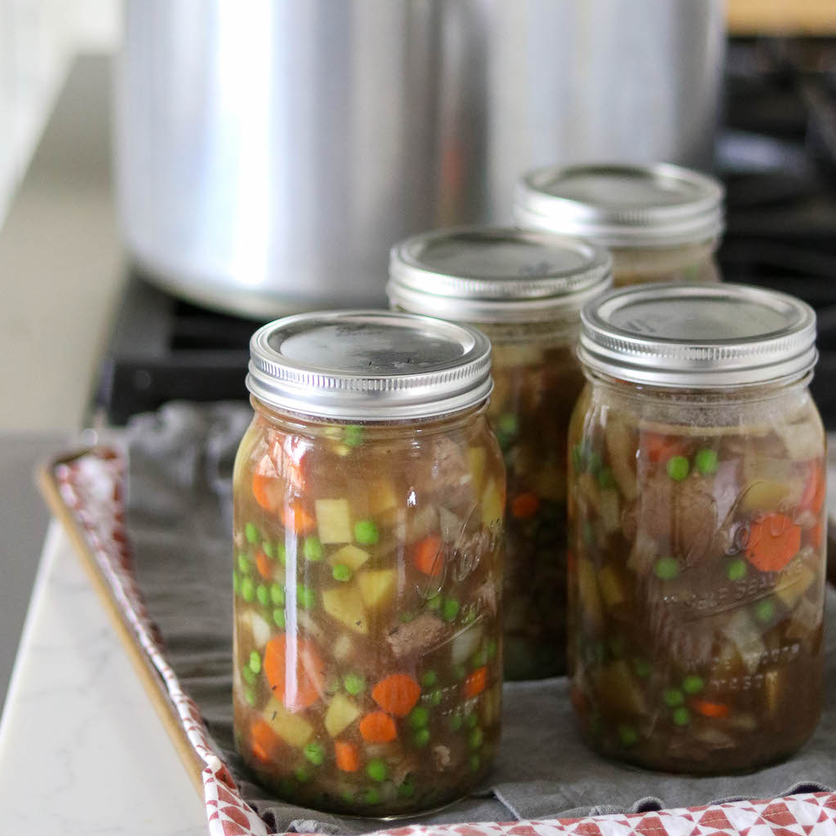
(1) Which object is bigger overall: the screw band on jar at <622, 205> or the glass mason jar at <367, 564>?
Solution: The glass mason jar
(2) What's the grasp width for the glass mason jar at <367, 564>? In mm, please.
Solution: 97 millimetres
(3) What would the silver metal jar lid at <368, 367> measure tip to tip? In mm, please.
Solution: 87 millimetres
